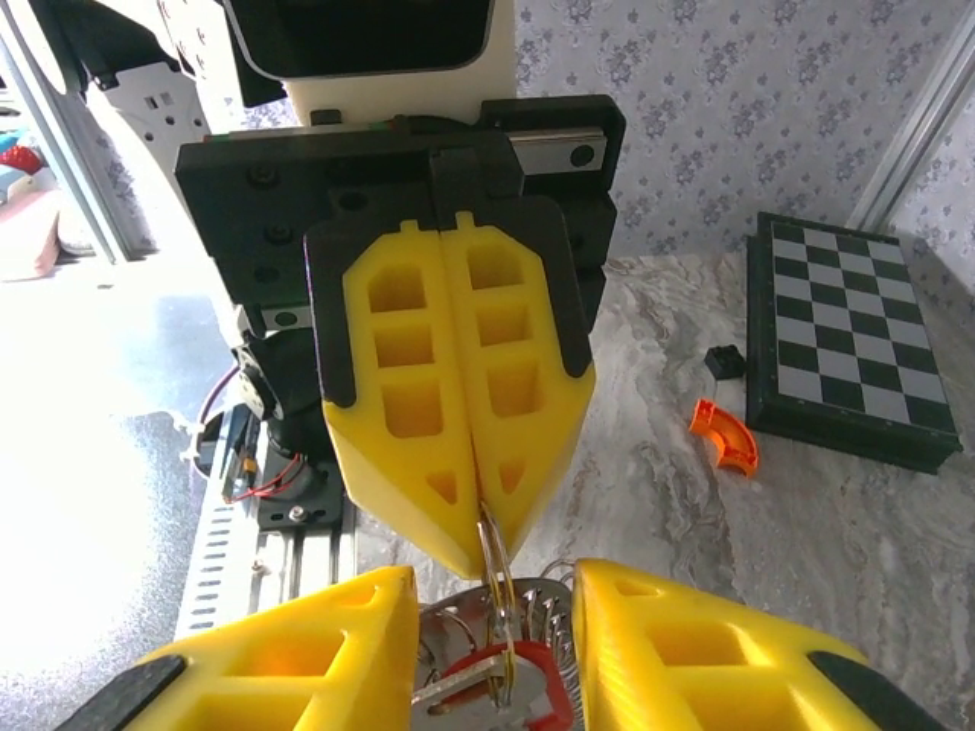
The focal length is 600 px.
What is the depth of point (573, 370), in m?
0.112
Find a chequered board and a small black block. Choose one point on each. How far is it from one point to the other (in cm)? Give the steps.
Chequered board: pixel (855, 354), depth ~ 61.6 cm
Small black block: pixel (725, 364), depth ~ 63.6 cm
Offset in the image plane ~ 12.9 cm
Depth offset = 63.6 - 61.6 = 2.0 cm
Straight-line distance = sqrt(offset in the image plane**2 + depth offset**2) = sqrt(12.9**2 + 2.0**2) = 13.1 cm
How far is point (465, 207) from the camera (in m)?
0.121
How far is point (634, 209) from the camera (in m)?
0.805
